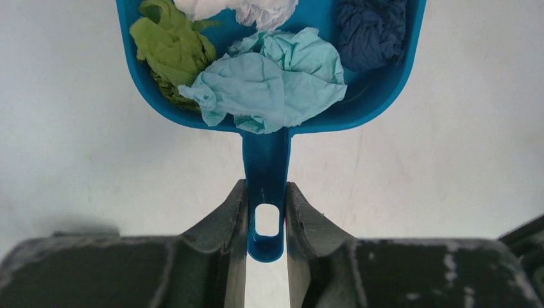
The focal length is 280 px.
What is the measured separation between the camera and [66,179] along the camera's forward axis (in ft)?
1.044

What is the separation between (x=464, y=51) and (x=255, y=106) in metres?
0.307

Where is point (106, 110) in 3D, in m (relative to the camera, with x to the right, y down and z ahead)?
(-0.191, -0.052, 0.313)

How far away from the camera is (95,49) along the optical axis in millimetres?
311

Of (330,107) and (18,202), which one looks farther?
(18,202)

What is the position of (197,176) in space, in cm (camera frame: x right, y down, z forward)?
(-8.7, 2.4, 31.4)

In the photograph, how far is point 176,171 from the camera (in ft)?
1.032

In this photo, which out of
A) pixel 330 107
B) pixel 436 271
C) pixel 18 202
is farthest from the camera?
pixel 18 202

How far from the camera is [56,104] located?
0.315 meters

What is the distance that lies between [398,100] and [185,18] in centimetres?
26.0

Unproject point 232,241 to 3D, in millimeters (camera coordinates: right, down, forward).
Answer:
(-11, 23, 72)

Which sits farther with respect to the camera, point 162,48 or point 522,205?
point 522,205

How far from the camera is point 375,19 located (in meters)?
0.113

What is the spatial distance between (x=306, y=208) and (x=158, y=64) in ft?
0.259

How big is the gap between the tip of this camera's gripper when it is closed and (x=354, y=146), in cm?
18.6

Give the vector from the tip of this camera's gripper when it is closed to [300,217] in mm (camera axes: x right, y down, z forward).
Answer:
(11, 3, -57)

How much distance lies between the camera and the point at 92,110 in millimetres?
314

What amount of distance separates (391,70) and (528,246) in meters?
0.338

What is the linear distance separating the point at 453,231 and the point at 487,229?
0.038 m

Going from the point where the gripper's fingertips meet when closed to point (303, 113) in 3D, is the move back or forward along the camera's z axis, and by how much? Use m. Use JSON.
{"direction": "back", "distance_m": 0.038}

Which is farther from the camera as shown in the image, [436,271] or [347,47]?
[347,47]

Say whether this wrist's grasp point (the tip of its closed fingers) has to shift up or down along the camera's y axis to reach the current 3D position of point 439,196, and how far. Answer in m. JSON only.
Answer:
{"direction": "down", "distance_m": 0.029}

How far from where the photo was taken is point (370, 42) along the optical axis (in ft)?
0.379

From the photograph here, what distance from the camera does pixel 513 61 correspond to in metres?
0.300

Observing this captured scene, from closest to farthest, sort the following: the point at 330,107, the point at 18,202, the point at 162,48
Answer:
the point at 162,48 → the point at 330,107 → the point at 18,202

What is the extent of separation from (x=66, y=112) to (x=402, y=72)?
0.356m

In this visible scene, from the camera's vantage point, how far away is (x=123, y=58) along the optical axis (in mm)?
311
